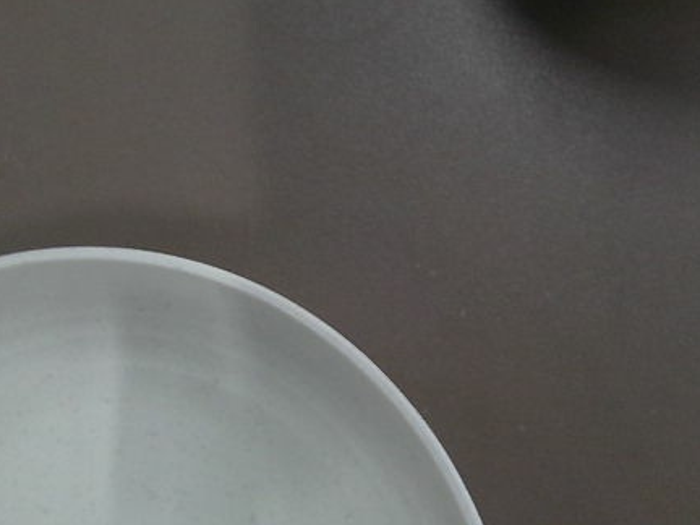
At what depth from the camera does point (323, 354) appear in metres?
0.18

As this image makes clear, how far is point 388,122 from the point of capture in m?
0.20

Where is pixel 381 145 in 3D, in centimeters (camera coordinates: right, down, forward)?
(0.8, -3.1, 20.0)

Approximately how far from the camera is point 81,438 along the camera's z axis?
0.649ft

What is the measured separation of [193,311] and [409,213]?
0.06m

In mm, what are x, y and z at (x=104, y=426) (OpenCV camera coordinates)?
(-64, 43, 197)

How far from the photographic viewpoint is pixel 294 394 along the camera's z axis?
0.19 meters

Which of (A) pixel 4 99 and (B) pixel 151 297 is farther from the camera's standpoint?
(A) pixel 4 99

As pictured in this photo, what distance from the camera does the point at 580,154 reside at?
0.19 m

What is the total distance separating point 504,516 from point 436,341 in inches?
1.84

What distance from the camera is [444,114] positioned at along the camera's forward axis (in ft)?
0.65

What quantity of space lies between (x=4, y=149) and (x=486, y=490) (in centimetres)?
16.1

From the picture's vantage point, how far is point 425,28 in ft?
0.67

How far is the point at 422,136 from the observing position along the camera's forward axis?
0.652 ft

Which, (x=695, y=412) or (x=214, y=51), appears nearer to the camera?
(x=695, y=412)

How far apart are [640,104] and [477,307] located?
6.7 centimetres

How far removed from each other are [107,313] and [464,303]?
0.09 m

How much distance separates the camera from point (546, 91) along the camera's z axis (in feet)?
0.64

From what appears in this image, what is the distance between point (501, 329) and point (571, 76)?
0.07m

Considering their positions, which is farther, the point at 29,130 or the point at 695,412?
the point at 29,130

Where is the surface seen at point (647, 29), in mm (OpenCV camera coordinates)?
(78, -61, 195)
